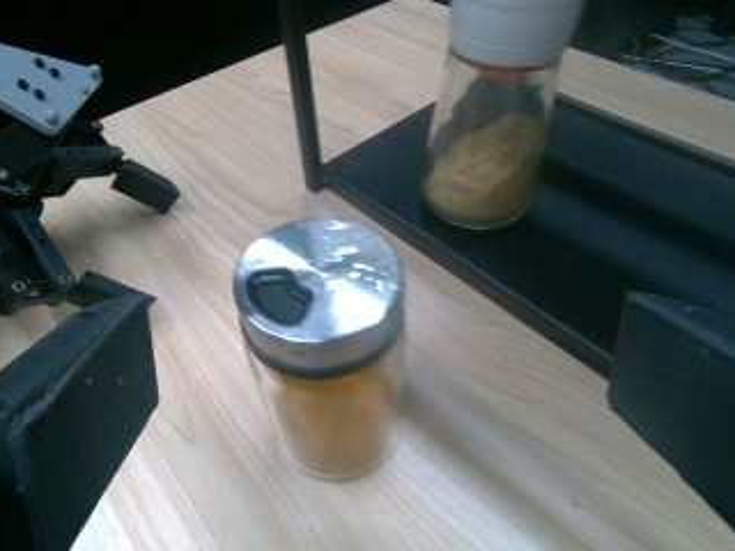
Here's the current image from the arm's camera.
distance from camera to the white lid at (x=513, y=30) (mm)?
about 215 mm
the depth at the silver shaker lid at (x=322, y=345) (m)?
about 0.132 m
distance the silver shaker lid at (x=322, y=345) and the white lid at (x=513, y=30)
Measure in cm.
about 16.4 cm
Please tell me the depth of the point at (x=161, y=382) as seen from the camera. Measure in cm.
about 23.9 cm
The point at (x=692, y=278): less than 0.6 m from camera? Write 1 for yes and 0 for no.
1
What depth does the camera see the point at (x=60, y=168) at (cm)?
about 25.6 cm
